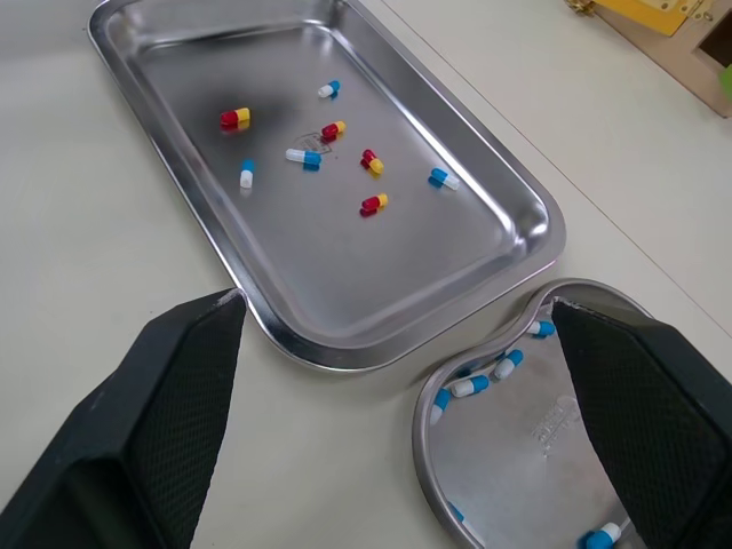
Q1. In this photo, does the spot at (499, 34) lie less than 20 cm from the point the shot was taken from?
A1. no

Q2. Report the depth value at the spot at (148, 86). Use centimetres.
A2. It's 29.3 cm away.

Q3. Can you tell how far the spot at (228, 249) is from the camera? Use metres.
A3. The camera is 0.216 m from the spot at (228, 249).

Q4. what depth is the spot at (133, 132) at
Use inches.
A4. Its depth is about 10.7 in.

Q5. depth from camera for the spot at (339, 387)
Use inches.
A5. Estimated at 8.5 in.

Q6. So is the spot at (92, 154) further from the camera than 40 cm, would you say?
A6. no

